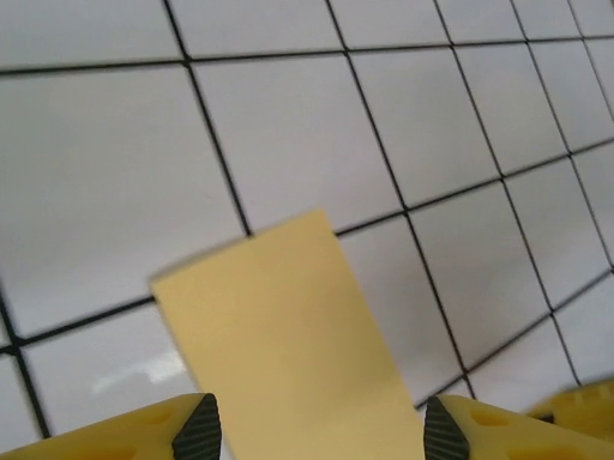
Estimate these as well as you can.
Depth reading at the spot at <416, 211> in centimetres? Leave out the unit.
27.8

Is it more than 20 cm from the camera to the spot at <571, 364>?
Yes

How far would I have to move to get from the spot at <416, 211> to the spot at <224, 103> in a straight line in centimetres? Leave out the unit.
12.5

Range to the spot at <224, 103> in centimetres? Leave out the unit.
22.9

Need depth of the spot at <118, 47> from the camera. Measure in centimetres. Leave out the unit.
20.8

